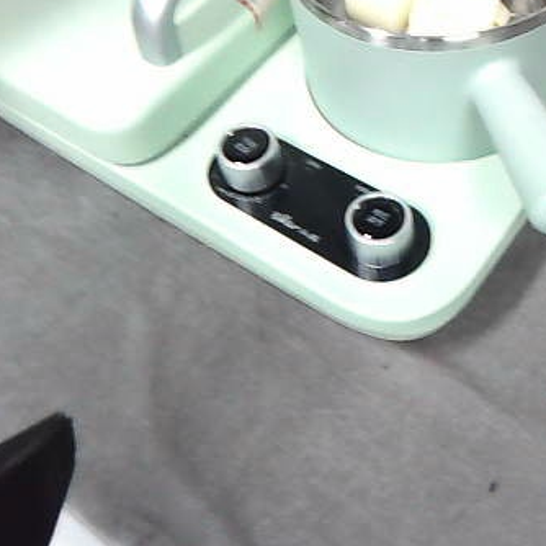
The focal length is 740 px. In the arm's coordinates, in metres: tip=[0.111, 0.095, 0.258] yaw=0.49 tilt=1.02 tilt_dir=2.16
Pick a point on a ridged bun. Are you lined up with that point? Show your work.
Ridged bun: at (461, 7)
Spot straight below the gripper: below the image
Error right in the image ≈ 0.040 m
Error up in the image ≈ 0.280 m
Image right, in the arm's axes = (cos(yaw), sin(yaw)) = (cos(0.49), sin(0.49)) = (0.882, 0.471)
Image up, in the arm's axes = (-sin(yaw), cos(yaw)) = (-0.471, 0.882)
Move = error right * image right + error up * image up = 0.040 * (0.882, 0.471) + 0.280 * (-0.471, 0.882) = (-0.097, 0.266) m
New position = tip + move = (0.111, 0.095) + (-0.097, 0.266) = (0.014, 0.361) m
Length of the move = sqrt((-0.097)^2 + 0.266^2) = 0.283 m
Lined up (within 0.02 m)? 0.283 >= 0.02, so no
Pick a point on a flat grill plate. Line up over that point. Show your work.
Flat grill plate: at (89, 17)
Spot straight below the gripper: below the image
Error right in the image ≈ -0.172 m
Error up in the image ≈ 0.322 m
Image right, in the arm's axes = (cos(yaw), sin(yaw)) = (cos(0.49), sin(0.49)) = (0.882, 0.471)
Image up, in the arm's axes = (-sin(yaw), cos(yaw)) = (-0.471, 0.882)
Move = error right * image right + error up * image up = -0.172 * (0.882, 0.471) + 0.322 * (-0.471, 0.882) = (-0.303, 0.203) m
New position = tip + move = (0.111, 0.095) + (-0.303, 0.203) = (-0.192, 0.298) m
Length of the move = sqrt((-0.303)^2 + 0.203^2) = 0.365 m
Lined up before the move (within 0.02 m)? 0.365 >= 0.02, so no
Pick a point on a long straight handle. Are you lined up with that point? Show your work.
Long straight handle: at (537, 147)
Spot straight below the gripper: below the image
Error right in the image ≈ 0.065 m
Error up in the image ≈ 0.179 m
Image right, in the arm's axes = (cos(yaw), sin(yaw)) = (cos(0.49), sin(0.49)) = (0.882, 0.471)
Image up, in the arm's axes = (-sin(yaw), cos(yaw)) = (-0.471, 0.882)
Move = error right * image right + error up * image up = 0.065 * (0.882, 0.471) + 0.179 * (-0.471, 0.882) = (-0.027, 0.188) m
New position = tip + move = (0.111, 0.095) + (-0.027, 0.188) = (0.084, 0.283) m
Length of the move = sqrt((-0.027)^2 + 0.188^2) = 0.190 m
Lined up (within 0.02 m)? 0.190 >= 0.02, so no
